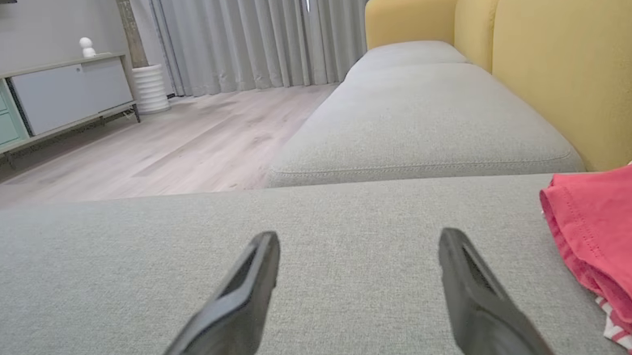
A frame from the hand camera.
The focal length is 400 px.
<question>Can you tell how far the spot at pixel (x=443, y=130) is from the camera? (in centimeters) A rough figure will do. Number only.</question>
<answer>69</answer>
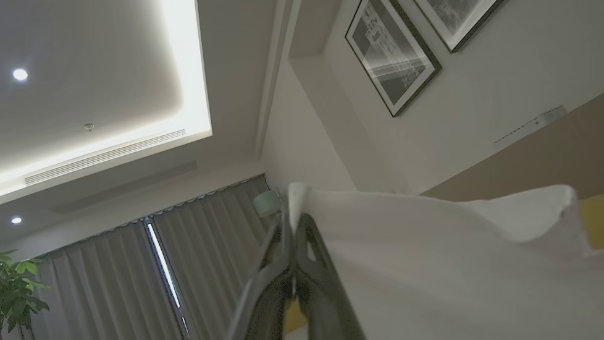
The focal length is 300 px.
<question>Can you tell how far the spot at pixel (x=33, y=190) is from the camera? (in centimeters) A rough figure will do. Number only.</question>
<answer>241</answer>
